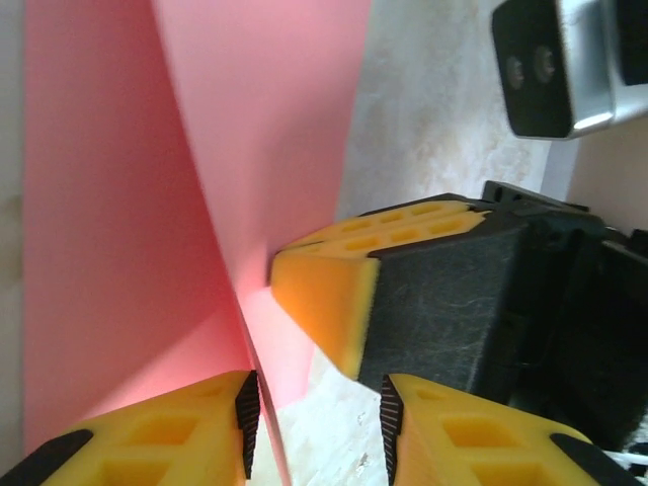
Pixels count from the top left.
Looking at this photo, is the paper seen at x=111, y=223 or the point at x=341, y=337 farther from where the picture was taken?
The point at x=341, y=337.
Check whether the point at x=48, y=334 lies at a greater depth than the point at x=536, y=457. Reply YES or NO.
YES.
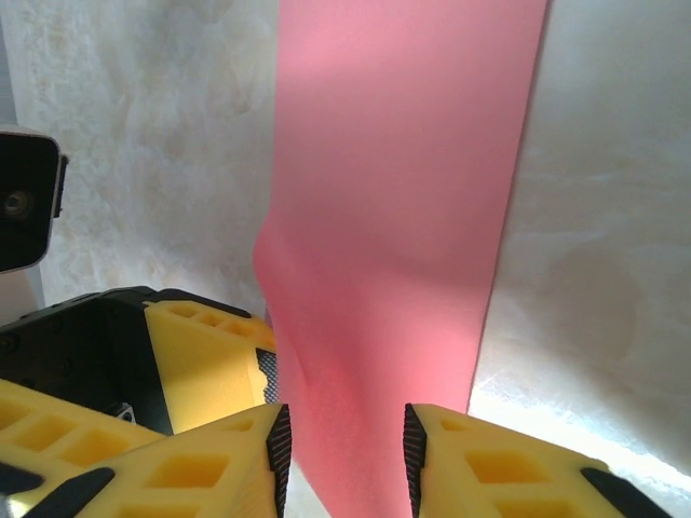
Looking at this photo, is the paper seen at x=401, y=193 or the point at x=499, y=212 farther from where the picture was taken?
The paper seen at x=401, y=193.
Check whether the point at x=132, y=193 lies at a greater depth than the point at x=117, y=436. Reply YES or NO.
YES.
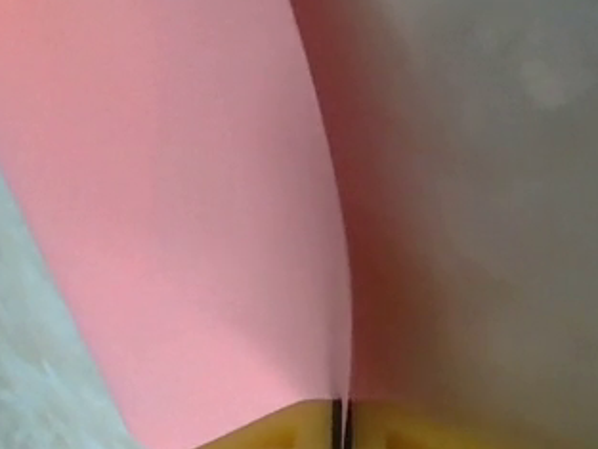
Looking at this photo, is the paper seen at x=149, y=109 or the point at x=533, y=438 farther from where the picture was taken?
The paper seen at x=149, y=109.
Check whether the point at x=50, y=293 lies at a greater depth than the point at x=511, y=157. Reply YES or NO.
YES.
